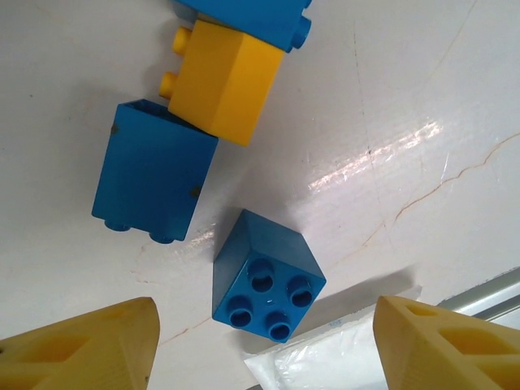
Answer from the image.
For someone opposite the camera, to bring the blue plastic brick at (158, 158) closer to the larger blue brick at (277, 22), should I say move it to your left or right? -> left
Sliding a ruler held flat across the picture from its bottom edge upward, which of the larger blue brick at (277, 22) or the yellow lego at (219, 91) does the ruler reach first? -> the yellow lego
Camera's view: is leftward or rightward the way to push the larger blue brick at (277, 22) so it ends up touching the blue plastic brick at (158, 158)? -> leftward
